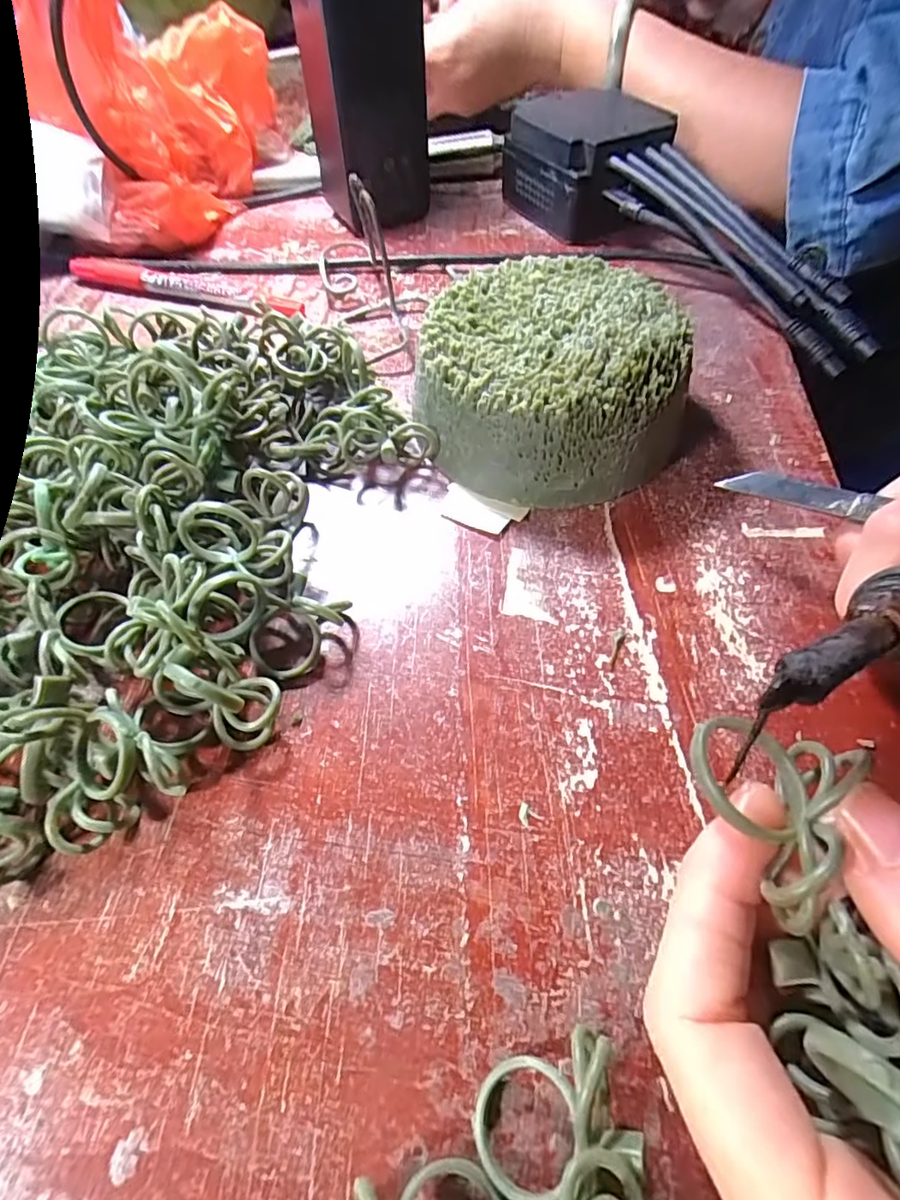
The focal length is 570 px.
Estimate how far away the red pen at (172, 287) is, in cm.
30.5
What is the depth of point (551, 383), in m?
0.201
